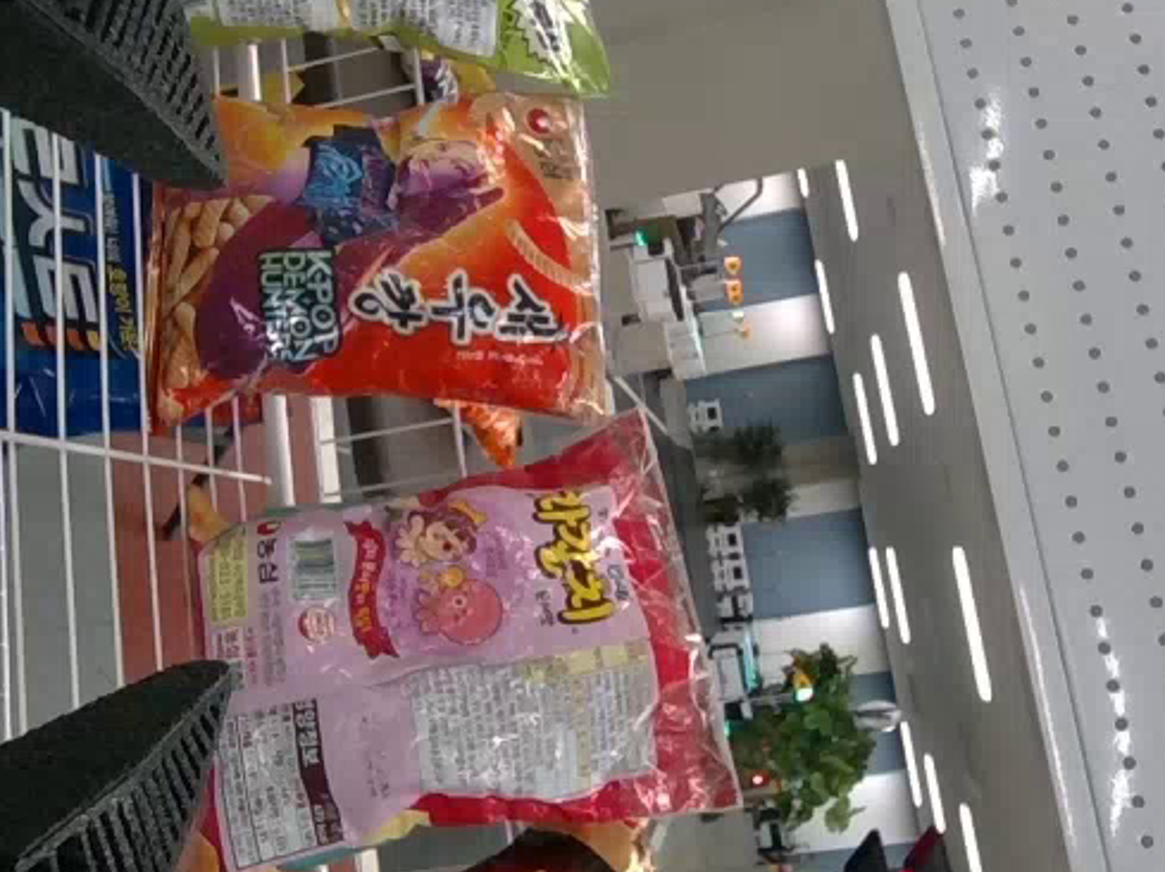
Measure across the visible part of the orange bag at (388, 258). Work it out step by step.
Real size: about 19.5 cm
Endpoints: (150, 265), (595, 253)
Apparent size = sqrt((595 - 150)^2 + (265 - 253)^2) = 445 px
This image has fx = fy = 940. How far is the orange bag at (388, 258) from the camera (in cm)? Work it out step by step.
Depth = focal length * real size / apparent size = 940 * 19.5 / 445 = 41.2 cm
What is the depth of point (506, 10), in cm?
44.9
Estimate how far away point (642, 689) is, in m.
0.39
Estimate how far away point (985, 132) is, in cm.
43.7
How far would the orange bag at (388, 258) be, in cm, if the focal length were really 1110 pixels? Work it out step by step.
Depth = focal length * real size / apparent size = 1110 * 19.5 / 445 = 48.6 cm
